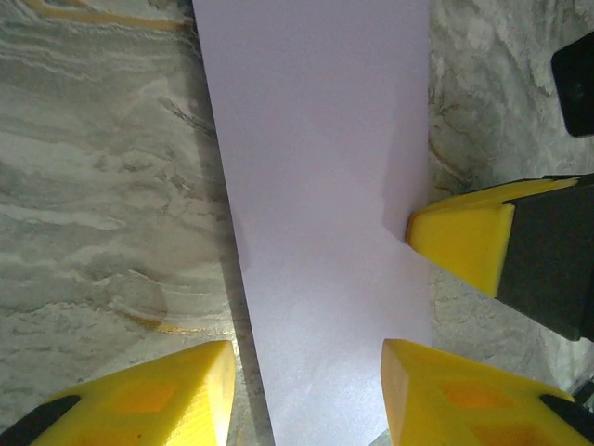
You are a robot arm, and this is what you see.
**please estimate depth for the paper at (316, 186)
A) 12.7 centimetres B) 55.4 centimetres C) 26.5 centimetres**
A) 12.7 centimetres

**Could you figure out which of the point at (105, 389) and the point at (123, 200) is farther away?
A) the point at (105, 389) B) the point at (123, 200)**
B) the point at (123, 200)

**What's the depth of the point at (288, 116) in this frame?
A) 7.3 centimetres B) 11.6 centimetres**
B) 11.6 centimetres

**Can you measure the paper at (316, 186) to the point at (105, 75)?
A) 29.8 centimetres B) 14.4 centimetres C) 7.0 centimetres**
C) 7.0 centimetres

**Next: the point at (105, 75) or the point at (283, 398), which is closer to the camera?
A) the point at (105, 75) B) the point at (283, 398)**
A) the point at (105, 75)

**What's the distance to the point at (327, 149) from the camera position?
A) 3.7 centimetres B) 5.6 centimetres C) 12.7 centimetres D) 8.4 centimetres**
C) 12.7 centimetres

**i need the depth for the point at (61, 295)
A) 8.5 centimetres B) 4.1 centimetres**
A) 8.5 centimetres

